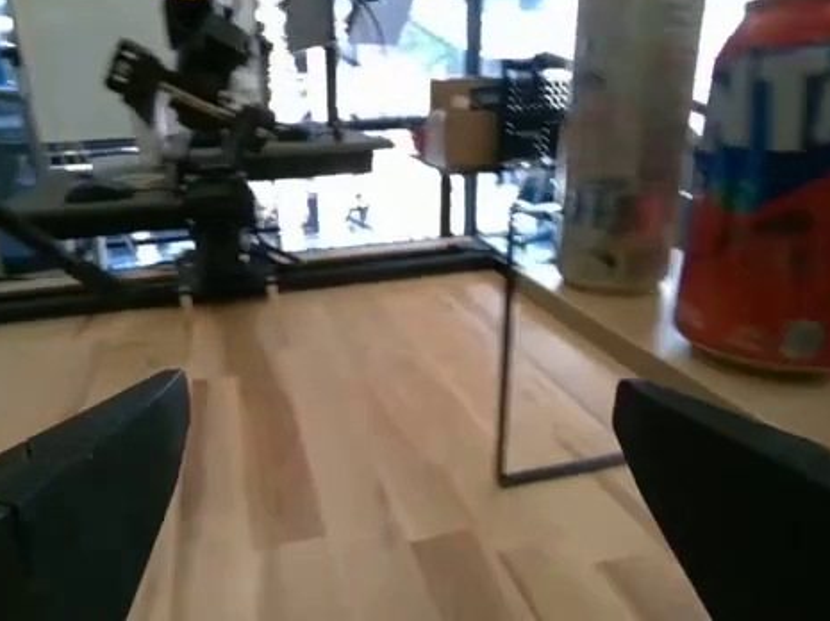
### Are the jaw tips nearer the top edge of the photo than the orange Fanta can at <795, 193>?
No.

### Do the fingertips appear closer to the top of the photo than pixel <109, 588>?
Yes.

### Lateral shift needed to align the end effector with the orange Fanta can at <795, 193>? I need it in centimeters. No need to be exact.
Right by 13 cm.

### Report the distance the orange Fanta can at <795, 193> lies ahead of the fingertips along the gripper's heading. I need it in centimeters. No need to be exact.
9 cm.

